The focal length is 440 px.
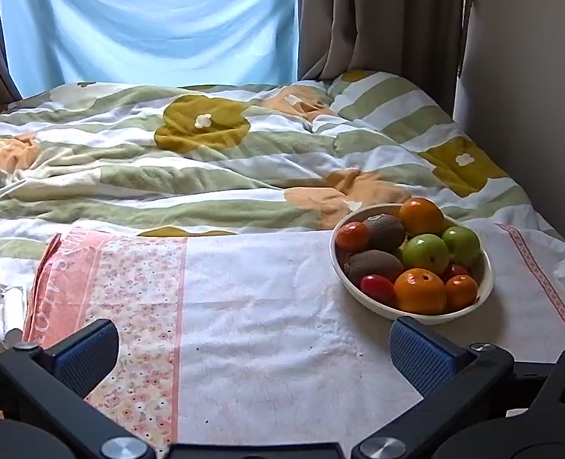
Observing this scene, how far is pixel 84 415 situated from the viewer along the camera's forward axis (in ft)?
0.23

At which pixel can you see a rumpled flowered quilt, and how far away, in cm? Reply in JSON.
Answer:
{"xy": [144, 163], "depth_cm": 100.8}

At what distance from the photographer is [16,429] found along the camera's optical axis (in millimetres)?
58

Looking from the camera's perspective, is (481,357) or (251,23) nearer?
(481,357)

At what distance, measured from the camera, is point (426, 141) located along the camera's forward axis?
1.18 m

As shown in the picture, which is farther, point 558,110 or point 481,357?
point 558,110

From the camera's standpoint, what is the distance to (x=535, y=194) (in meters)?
1.17

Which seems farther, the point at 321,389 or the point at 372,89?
the point at 372,89

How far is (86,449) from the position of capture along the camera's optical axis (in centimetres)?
5.9

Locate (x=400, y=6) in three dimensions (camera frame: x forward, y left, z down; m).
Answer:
(1.306, -0.407, -0.748)

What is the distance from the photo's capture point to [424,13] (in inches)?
54.67

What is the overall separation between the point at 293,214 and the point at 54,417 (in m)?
0.82

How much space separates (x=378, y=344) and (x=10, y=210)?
34.62 inches

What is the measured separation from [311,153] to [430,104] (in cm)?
46.5

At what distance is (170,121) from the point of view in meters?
1.15

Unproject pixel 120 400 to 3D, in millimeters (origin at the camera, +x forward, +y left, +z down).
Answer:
(363, 147, 159)

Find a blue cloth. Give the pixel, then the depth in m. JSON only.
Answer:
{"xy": [149, 9], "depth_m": 1.439}

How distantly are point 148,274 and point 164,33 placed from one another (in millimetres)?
1312

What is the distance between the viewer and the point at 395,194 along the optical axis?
36.90 inches
